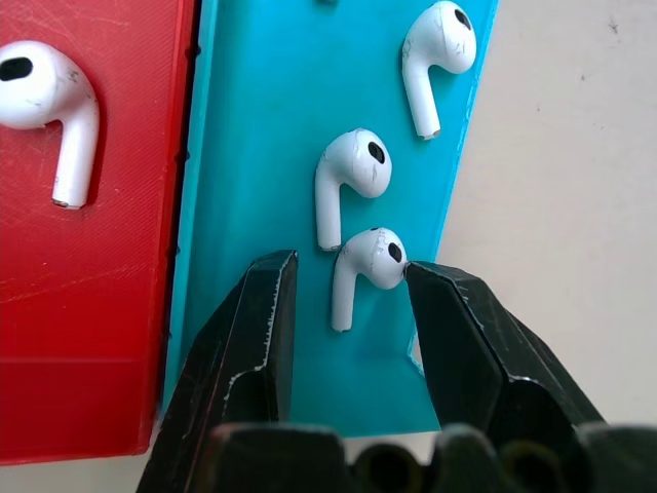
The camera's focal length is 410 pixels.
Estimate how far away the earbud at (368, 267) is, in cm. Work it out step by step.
Actual size ≈ 2.5 cm
Edges: (332, 301), (399, 238)
Size in pixels = √((399 - 332)² + (301 - 238)²) = 92 px
Depth = focal length · actual size / size in pixels = 410 · 2.5 / 92 = 11.1 cm
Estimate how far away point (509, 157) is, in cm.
12.0
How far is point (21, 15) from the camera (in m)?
0.08
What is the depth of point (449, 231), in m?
0.12
